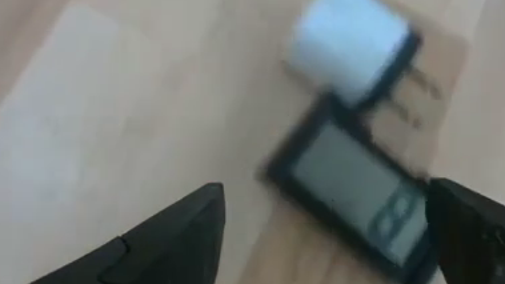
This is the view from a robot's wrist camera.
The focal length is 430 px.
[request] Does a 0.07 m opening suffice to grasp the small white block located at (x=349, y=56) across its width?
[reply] yes
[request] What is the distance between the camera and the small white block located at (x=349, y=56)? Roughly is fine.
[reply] 0.13 m
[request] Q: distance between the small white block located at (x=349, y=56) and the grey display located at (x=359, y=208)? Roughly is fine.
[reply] 0.05 m
